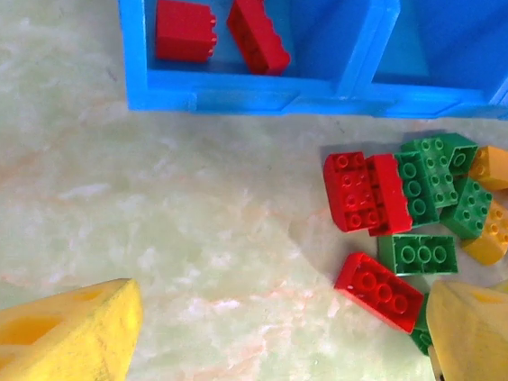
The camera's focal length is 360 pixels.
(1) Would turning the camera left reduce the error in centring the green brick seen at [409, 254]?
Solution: no
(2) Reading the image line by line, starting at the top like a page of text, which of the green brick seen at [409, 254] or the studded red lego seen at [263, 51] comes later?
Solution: the green brick
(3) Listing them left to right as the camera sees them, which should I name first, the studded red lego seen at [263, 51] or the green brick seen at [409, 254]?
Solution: the studded red lego
